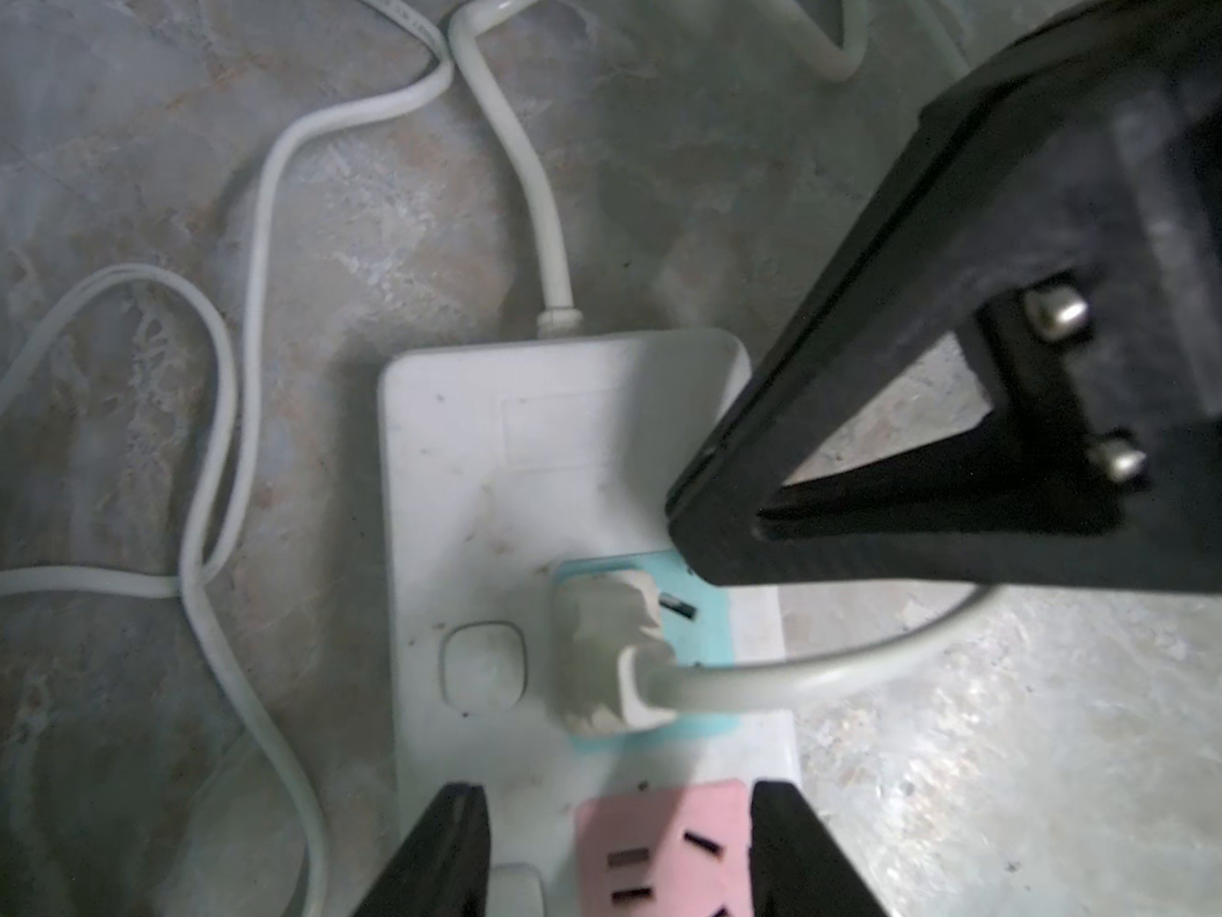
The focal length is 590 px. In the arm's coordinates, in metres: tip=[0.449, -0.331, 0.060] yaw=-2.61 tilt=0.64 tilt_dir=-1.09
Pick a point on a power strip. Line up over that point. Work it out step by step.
Power strip: pixel (537, 439)
Where the gripper would land: (616, 771)
Offset right in the picture ≈ -0.016 m
Offset up in the picture ≈ 0.060 m
Picture right, in the arm's axes = (cos(yaw), sin(yaw)) = (cos(-2.61), sin(-2.61)) = (-0.862, -0.507)
Picture up, in the arm's axes = (-sin(yaw), cos(yaw)) = (0.507, -0.862)
Move = offset right × picture right + offset up × picture up = -0.016 × (-0.862, -0.507) + 0.060 × (0.507, -0.862) = (0.044, -0.044) m
Goal = tip + move = (0.449, -0.331) + (0.044, -0.044) = (0.493, -0.375) m
Length of the move = √(0.044² + (-0.044)²) = 0.062 m
Lined up already (within 0.02 m)? 0.062 ≥ 0.02, so no
